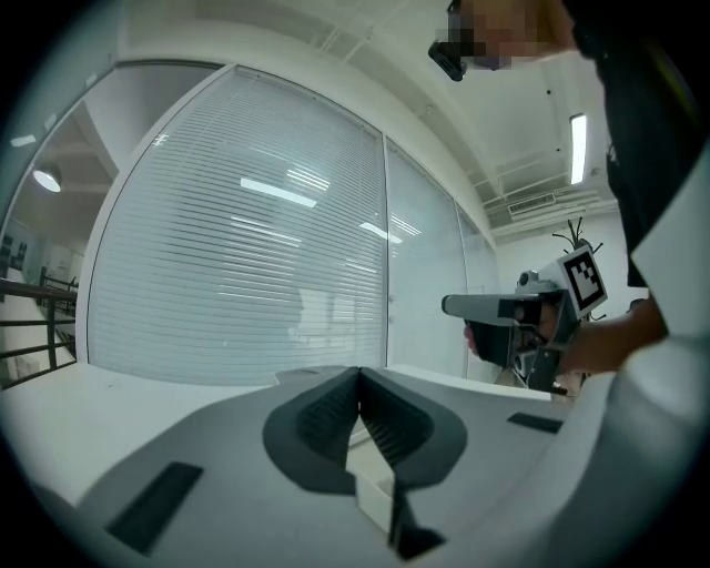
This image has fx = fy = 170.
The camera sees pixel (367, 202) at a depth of 77.6 centimeters.
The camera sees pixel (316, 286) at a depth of 57.9 centimeters.
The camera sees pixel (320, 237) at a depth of 60.7 centimeters.
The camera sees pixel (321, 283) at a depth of 59.1 centimeters.
